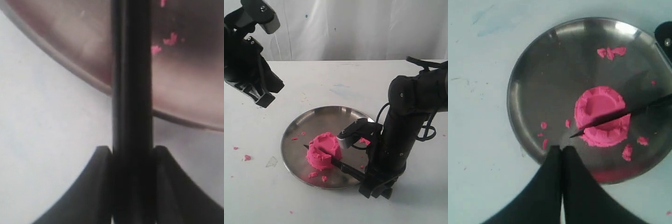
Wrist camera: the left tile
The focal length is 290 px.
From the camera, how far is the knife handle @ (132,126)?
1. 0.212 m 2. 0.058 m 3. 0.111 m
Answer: 3.
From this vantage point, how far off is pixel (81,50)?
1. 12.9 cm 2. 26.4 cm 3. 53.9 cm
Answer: 1.
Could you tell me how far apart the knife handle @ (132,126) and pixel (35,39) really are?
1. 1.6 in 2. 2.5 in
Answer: 2.
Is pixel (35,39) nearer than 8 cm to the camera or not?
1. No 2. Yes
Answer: 1.
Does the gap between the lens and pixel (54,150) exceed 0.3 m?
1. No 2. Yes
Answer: 1.
